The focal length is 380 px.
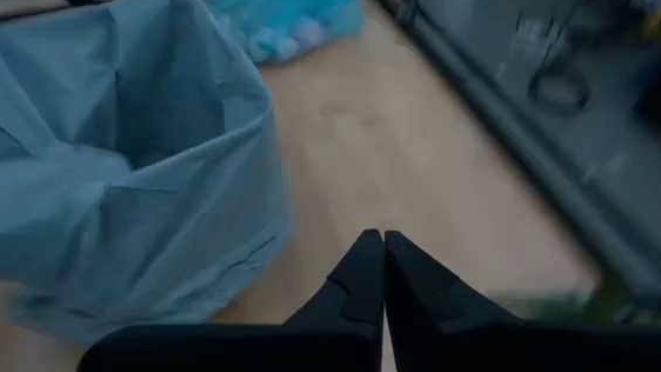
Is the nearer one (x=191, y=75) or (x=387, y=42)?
(x=191, y=75)

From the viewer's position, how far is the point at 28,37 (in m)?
0.315

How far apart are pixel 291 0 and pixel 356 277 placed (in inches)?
25.94

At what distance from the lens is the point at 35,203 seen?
22.5 cm

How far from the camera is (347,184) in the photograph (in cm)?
55.2

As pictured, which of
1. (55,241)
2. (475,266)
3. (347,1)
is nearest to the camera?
(55,241)

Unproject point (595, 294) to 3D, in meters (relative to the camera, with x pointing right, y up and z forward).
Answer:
(0.330, -0.136, 0.463)

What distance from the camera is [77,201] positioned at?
22.9 centimetres

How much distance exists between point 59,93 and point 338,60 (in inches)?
19.16

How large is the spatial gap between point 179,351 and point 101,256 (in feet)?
0.828

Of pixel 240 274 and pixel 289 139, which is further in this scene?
pixel 289 139

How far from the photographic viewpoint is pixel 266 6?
25.02 inches

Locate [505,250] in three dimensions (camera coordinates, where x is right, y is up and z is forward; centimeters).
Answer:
(23.5, -8.6, 50.6)

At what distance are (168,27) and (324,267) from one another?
316mm

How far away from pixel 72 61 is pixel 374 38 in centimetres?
57.4

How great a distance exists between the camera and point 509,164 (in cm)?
59.7

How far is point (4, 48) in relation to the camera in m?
0.305

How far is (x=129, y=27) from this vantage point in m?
0.350

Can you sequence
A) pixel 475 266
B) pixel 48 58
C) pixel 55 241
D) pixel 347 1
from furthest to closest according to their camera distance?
pixel 347 1, pixel 475 266, pixel 48 58, pixel 55 241

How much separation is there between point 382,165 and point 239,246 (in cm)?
30.3

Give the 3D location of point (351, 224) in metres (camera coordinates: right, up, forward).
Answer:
(0.028, -0.052, 0.519)

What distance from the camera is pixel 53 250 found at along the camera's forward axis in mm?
231

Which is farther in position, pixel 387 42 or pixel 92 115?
pixel 387 42
